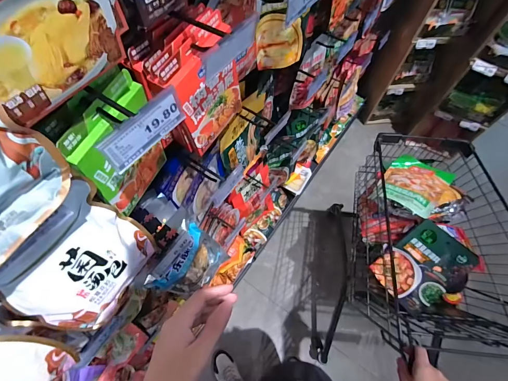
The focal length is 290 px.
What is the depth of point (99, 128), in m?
0.427
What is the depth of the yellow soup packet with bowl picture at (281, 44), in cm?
70.2
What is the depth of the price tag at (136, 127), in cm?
30.8
